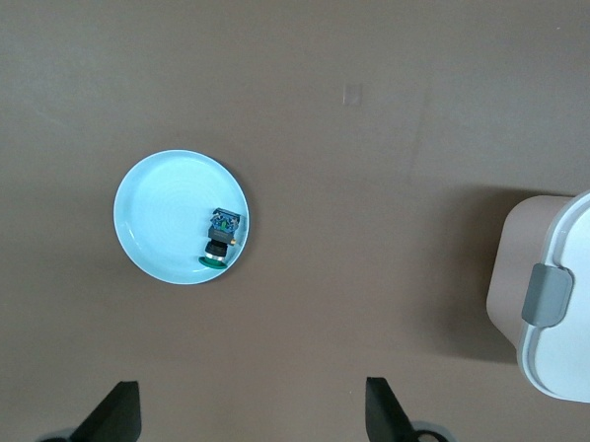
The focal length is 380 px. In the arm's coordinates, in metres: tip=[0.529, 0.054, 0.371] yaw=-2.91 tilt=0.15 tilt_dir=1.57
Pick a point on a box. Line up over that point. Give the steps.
Box: at (556, 296)
Going straight down, the gripper lands at: (280, 224)
Offset right in the picture ≈ 0.282 m
Offset up in the picture ≈ -0.050 m
Picture right, in the arm's axes = (cos(yaw), sin(yaw)) = (cos(-2.91), sin(-2.91)) = (-0.973, -0.230)
Picture up, in the arm's axes = (-sin(yaw), cos(yaw)) = (0.230, -0.973)
Move = offset right × picture right + offset up × picture up = 0.282 × (-0.973, -0.230) + (-0.050) × (0.230, -0.973) = (-0.286, -0.016) m
Goal = tip + move = (0.529, 0.054) + (-0.286, -0.016) = (0.243, 0.038) m
Distance to move = √((-0.286)² + (-0.016)²) = 0.286 m
Already lined up (within 0.02 m)? 0.286 ≥ 0.02, so no
